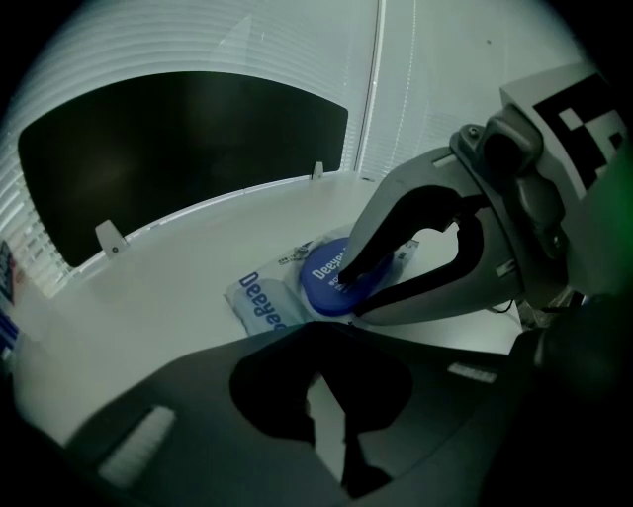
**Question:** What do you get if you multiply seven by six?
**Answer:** Forty-two

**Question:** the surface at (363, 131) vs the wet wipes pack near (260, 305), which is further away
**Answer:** Looks like the surface at (363, 131).

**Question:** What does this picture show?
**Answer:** A robot gripper reaches down to a plastic pack with a round blue lid on a white table, with a dark panel behind it and another gripper in the foreground.

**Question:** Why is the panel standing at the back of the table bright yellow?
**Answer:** The panel at the back isn't yellow; it is black or very dark.

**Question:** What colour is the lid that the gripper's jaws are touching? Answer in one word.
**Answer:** Blue

